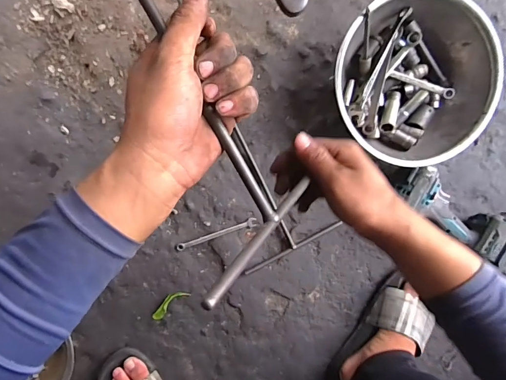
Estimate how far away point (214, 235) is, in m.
0.589
